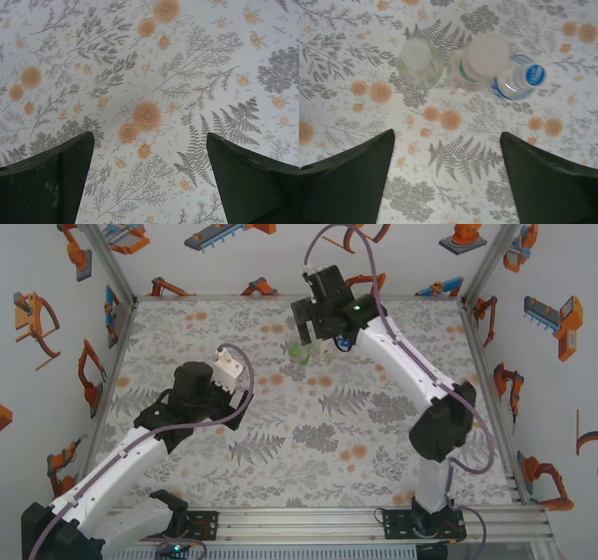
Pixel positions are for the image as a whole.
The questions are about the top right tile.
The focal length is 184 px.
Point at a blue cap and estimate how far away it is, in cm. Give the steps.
Location: (534, 74)
Opposite edges: (533, 85), (537, 64)
Size in pixels = sqrt((537 - 533)^2 + (85 - 64)^2) = 21 px
Actual size ≈ 2.4 cm
Distance from the camera = focal length * actual size / size in pixels = 184 * 2.4 / 21 = 21.0 cm
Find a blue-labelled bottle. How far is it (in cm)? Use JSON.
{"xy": [511, 87], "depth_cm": 24.2}
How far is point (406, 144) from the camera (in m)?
0.368
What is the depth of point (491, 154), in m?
0.380
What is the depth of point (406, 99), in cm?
36.0
